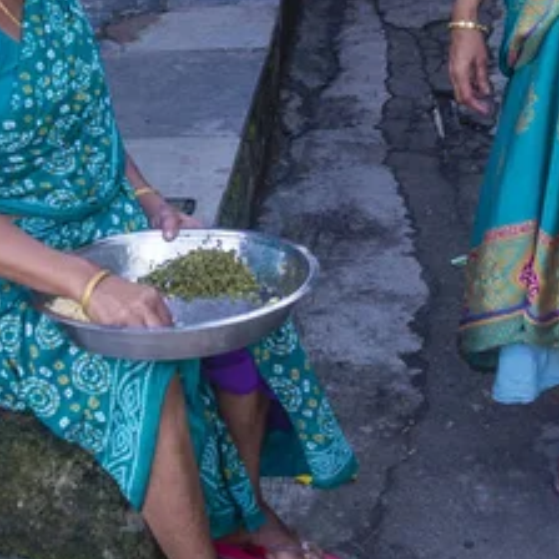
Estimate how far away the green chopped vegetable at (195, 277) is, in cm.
255.7
